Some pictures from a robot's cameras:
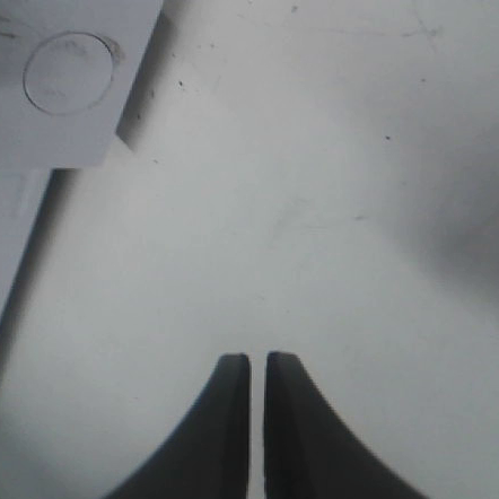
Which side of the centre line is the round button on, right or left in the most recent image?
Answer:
Left.
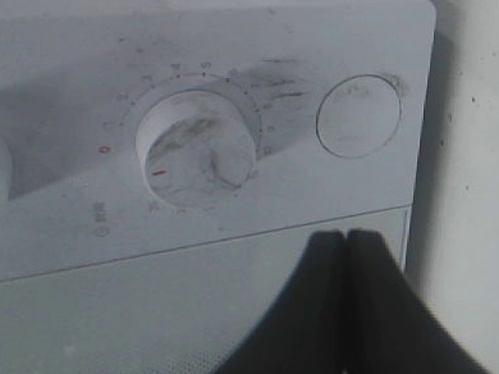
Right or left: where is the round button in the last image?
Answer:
Right.
